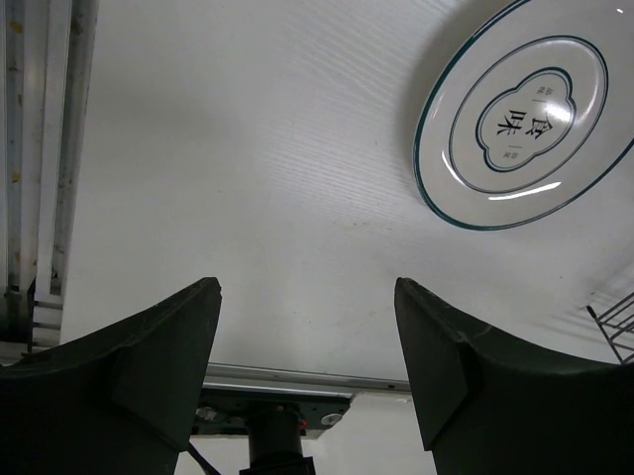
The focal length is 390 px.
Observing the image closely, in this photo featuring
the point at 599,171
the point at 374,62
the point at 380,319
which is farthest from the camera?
the point at 380,319

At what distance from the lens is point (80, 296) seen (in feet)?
1.026

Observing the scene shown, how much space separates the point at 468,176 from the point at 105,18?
254 mm

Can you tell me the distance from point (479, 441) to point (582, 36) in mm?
276

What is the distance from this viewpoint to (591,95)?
0.271m

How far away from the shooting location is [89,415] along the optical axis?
0.220ft

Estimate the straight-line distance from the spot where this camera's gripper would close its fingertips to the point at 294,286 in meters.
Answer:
0.203

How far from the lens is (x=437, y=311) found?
10.3 centimetres

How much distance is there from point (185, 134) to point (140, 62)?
0.046 metres

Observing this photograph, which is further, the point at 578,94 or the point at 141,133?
the point at 578,94

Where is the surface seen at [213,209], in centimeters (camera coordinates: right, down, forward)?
(-7.7, -2.5, 28.2)

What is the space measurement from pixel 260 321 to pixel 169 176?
171 millimetres

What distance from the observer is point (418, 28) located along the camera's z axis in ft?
0.738

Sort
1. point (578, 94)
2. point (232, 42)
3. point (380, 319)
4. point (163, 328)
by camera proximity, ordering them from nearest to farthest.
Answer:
point (163, 328) → point (232, 42) → point (578, 94) → point (380, 319)

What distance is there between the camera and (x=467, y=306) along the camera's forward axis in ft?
1.379

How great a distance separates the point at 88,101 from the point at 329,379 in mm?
379

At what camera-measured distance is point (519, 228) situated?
0.353 m

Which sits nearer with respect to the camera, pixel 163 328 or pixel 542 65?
pixel 163 328

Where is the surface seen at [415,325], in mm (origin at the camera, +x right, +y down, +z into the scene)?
(28, 24, 114)

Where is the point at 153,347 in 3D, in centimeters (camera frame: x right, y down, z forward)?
(-4.0, 2.5, 9.1)

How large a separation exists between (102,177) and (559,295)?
1.534 ft

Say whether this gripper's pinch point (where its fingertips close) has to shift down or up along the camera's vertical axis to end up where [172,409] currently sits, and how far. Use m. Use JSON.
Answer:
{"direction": "down", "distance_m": 0.028}

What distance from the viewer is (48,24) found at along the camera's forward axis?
0.674 ft

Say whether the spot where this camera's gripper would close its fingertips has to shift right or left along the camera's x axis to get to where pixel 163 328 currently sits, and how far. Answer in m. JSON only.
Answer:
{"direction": "left", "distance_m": 0.034}

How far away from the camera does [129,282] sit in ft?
1.026

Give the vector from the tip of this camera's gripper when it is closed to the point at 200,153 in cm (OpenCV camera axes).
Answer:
(-7.2, -7.5, 10.3)
